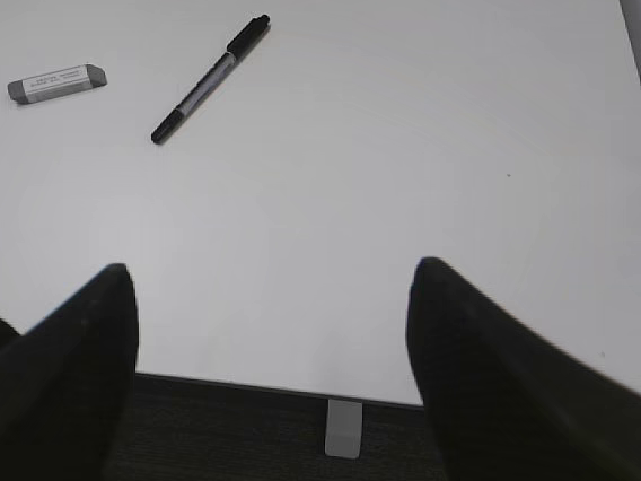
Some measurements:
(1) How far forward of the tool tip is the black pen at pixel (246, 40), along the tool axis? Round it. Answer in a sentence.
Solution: The fingertips would come level with the black pen at pixel (246, 40) after a forward move of 33 cm.
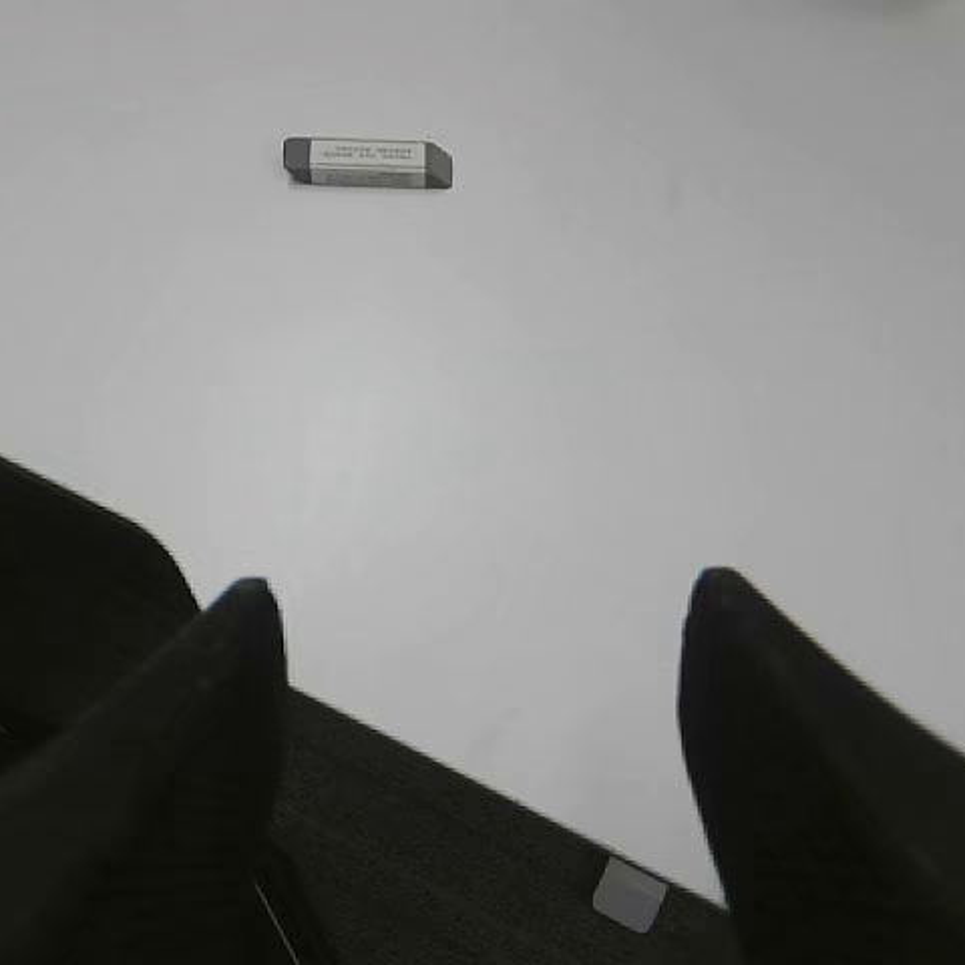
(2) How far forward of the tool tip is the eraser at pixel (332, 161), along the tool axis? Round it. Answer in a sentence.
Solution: The fingertips would come level with the eraser at pixel (332, 161) after a forward move of 29 cm.
